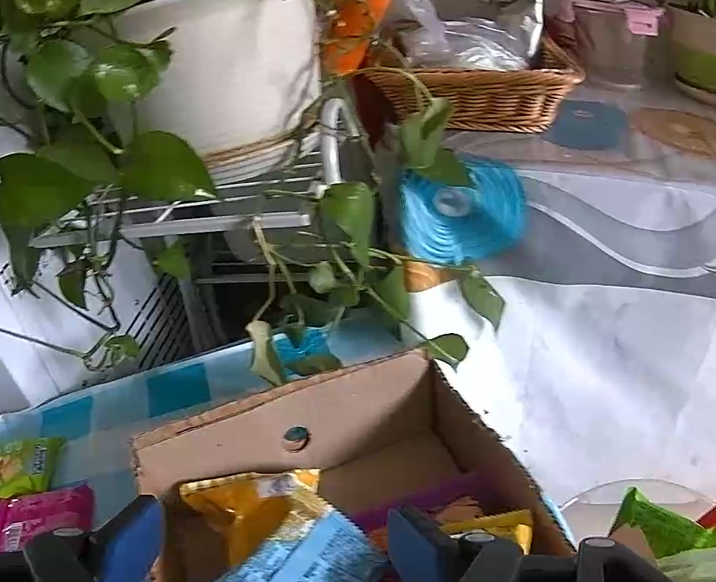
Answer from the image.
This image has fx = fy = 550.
Operator: Camera distance of the spot at (169,390)? Round it. Spell it out.
Robot: forty-seven centimetres
Operator: Would you say the spot at (270,63) sits under 90 centimetres away from the camera? Reply YES or NO.
Robot: YES
Operator: The spot at (270,63) to the spot at (600,14), how far? Round it. Spell it out.
Robot: forty centimetres
Operator: what is distance of the spot at (106,510) to the camera
Round it. Spell it out.
Robot: thirty-five centimetres
Operator: What is the distance between the camera and the spot at (600,14)? Round it. Spell it out.
Robot: fifty-two centimetres
Operator: need distance the spot at (86,554) to the spot at (169,390)
Round it. Spell it out.
Robot: forty-one centimetres
Operator: The spot at (133,171) and the spot at (663,551): which is further from the camera?
Robot: the spot at (663,551)
